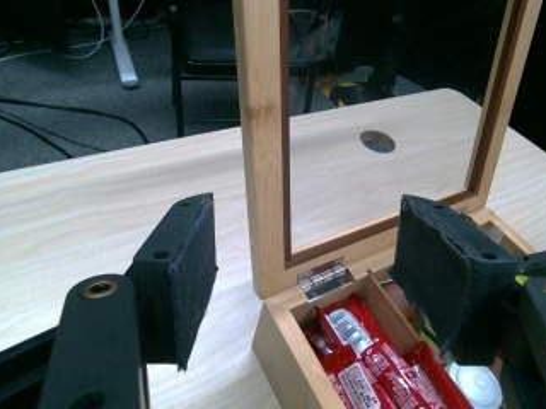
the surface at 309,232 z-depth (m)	0.243
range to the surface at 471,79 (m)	0.265
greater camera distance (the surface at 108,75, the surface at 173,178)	surface at 108,75
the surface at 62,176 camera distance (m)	0.380
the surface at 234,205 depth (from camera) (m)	0.387
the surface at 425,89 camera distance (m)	0.248
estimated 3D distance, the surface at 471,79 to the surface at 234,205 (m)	0.239
